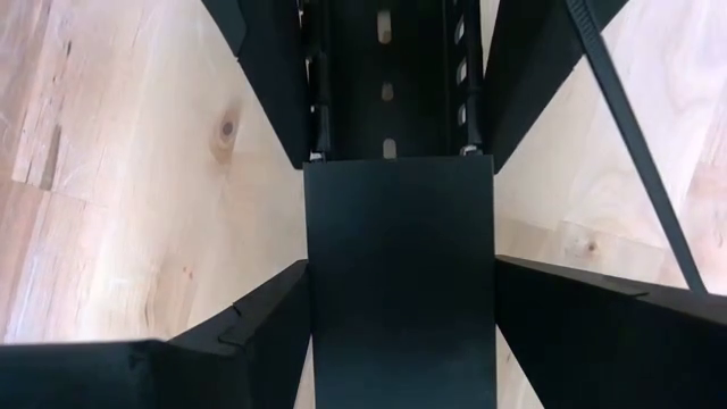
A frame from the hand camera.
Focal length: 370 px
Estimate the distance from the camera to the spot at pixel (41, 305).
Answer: approx. 0.155 meters
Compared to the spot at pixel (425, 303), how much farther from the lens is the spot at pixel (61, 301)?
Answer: approx. 0.055 meters
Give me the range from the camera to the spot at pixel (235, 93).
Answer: approx. 0.149 meters
